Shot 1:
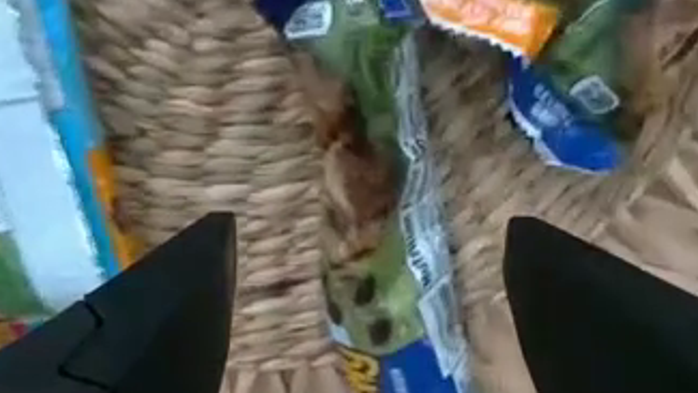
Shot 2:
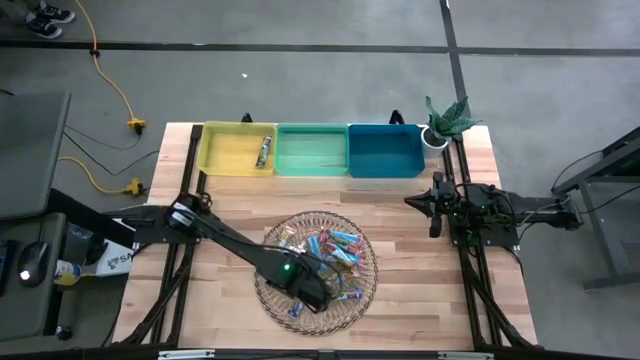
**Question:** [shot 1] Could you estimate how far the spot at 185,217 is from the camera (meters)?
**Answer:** 0.168 m

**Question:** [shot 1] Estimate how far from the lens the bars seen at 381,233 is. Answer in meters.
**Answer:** 0.154 m

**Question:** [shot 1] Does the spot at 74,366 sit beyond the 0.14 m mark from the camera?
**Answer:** nope

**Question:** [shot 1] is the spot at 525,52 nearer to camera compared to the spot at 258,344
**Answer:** yep

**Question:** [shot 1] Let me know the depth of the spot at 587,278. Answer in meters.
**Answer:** 0.085 m

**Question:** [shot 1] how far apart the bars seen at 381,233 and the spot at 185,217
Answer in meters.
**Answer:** 0.049 m

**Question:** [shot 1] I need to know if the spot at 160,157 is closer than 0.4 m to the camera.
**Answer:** yep

